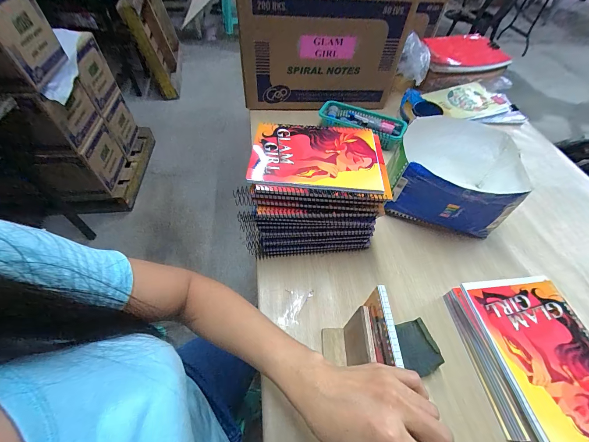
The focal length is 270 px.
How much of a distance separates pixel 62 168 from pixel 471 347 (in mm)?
1866

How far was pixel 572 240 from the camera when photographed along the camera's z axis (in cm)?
56.9

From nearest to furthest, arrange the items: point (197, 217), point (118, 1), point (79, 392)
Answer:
point (79, 392) → point (197, 217) → point (118, 1)

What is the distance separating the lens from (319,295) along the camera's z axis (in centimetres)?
46.5

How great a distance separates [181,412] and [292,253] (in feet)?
1.012

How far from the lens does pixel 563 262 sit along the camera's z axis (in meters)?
0.529

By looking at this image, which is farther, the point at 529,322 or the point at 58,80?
the point at 58,80

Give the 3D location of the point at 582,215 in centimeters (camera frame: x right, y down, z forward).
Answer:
(66.7, -1.4, 62.4)

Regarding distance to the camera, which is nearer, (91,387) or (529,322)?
(91,387)

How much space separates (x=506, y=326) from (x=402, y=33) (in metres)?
0.717

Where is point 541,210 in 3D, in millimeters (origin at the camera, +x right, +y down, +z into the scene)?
(560, -24, 611)

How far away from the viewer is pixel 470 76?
0.948 m

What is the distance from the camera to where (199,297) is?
33.4cm

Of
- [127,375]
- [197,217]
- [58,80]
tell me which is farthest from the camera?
[197,217]

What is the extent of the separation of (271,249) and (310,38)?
536 millimetres

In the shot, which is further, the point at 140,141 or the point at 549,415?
the point at 140,141

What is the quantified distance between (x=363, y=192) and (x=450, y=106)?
71.0 cm

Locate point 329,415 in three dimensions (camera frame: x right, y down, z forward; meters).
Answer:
(0.029, 0.157, 0.219)

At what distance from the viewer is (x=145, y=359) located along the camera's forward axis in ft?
0.744

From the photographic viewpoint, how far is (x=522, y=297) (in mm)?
420

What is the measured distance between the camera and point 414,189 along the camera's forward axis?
500mm

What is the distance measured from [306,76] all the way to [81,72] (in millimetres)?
1400

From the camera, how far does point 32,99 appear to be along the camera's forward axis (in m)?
1.107
